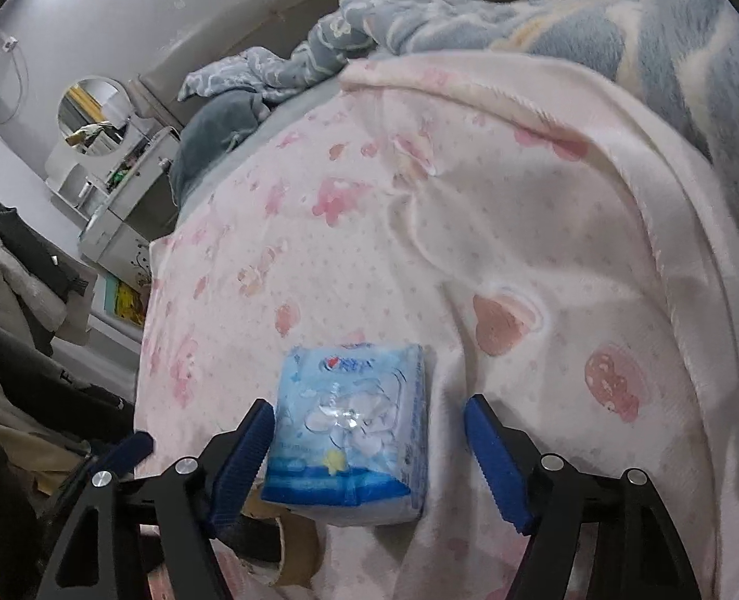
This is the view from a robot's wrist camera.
- I'm checking: the spot at pixel (214, 465) further than 170mm from the camera?
(a) Yes (b) No
- (b)
- What's the range from the camera to the spot at pixel (94, 311)?
(a) 1666mm (b) 981mm
- (b)
- Does the gap between the lens and the spot at pixel (104, 358) exceed 2100mm?
(a) No (b) Yes
- (a)
- If you measured from the camera, would the spot at pixel (455, 100) or the spot at pixel (336, 57) be closer?
(a) the spot at pixel (455, 100) (b) the spot at pixel (336, 57)
- (a)
- In terms of distance to the camera, which is greater: the spot at pixel (484, 288) or the spot at pixel (357, 457)?
(a) the spot at pixel (484, 288) (b) the spot at pixel (357, 457)
- (a)
